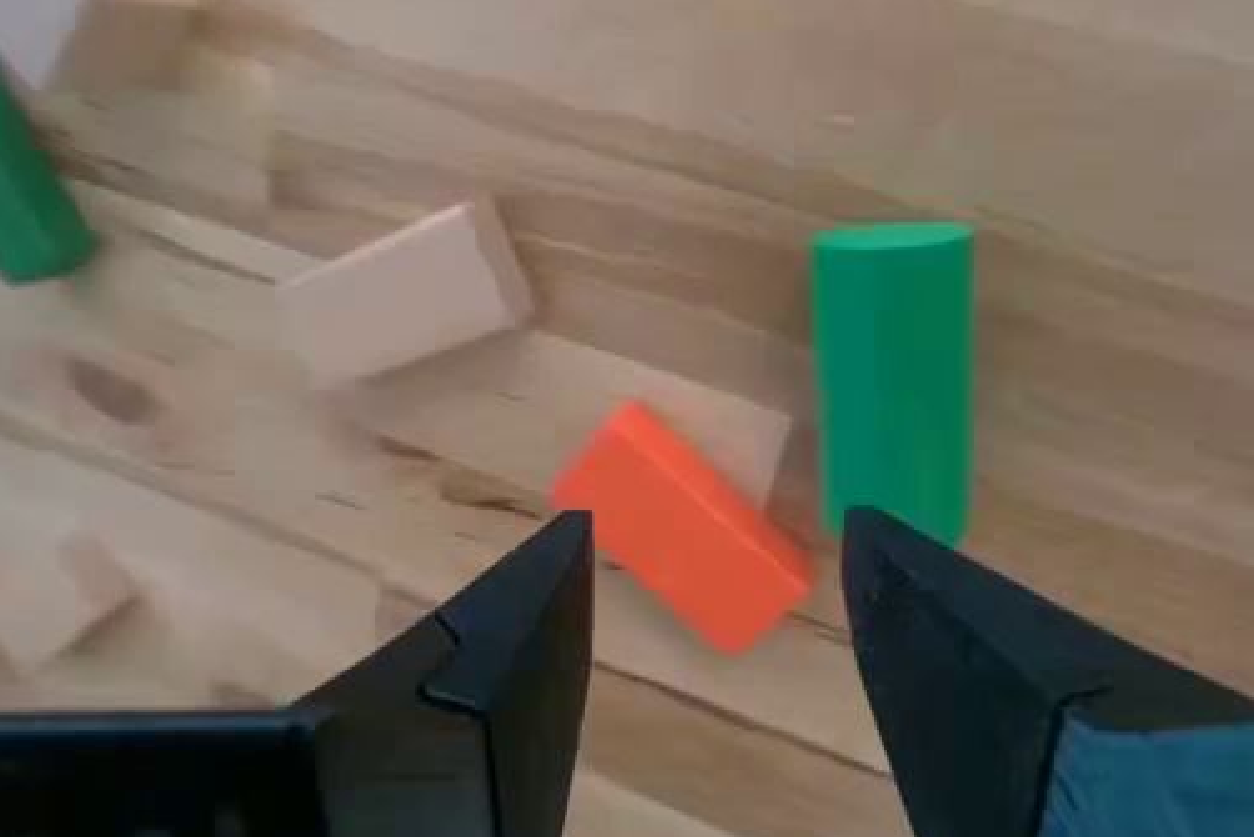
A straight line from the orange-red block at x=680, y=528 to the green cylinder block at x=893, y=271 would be 7.7 centimetres long.
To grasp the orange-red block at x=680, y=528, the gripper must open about 3.1 centimetres.
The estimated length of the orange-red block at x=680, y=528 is 5.8 centimetres.
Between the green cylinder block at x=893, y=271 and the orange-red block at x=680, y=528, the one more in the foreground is the green cylinder block.
